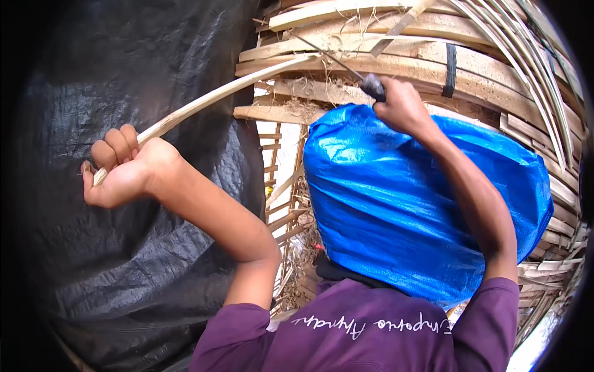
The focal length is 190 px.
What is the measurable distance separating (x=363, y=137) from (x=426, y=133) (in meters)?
0.137

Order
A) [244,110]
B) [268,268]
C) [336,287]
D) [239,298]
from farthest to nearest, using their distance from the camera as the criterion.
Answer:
[244,110] > [336,287] > [268,268] > [239,298]

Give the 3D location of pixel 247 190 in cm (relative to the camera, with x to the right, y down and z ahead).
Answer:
(-19.6, 2.8, 64.3)

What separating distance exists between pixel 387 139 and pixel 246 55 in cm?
54.3

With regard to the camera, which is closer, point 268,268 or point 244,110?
point 268,268

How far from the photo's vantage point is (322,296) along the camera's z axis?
36.7 centimetres

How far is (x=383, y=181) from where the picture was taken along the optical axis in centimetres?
29.2

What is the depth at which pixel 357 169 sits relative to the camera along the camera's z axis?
0.993 feet

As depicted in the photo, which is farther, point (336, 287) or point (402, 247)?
point (336, 287)

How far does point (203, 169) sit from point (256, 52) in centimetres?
42.1

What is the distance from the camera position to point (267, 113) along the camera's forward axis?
1.896 feet

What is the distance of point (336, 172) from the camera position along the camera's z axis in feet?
1.059

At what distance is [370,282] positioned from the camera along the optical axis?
0.366m

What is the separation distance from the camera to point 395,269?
0.340 metres

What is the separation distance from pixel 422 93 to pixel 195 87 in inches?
20.59

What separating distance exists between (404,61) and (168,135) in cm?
54.5

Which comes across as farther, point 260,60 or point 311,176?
point 260,60

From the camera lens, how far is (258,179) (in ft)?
2.395

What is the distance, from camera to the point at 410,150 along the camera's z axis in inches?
10.92

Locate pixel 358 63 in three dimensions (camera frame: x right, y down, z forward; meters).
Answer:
(0.127, -0.275, 0.365)

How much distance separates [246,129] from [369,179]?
1.836 ft

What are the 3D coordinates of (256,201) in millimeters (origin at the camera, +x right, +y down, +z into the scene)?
(-180, 72, 703)

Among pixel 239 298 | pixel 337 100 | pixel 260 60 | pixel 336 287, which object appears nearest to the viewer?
pixel 239 298
